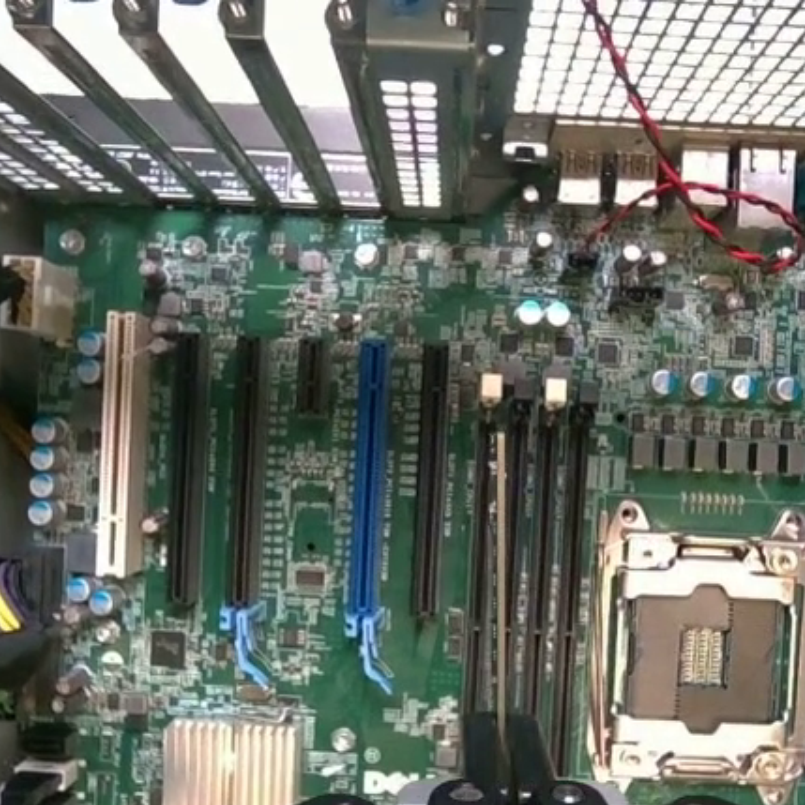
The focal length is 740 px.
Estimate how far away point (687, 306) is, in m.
0.251
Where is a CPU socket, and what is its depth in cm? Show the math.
Pixel: (704, 620)
Edge pixels: (697, 778), (711, 539)
Span in pixels = √((711 - 697)² + (778 - 539)²) = 239 px
Actual span ≈ 8.2 cm
Depth = focal length · actual span / span in pixels = 740 · 8.2 / 239 = 25.4 cm
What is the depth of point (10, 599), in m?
0.218
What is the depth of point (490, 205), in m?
0.251
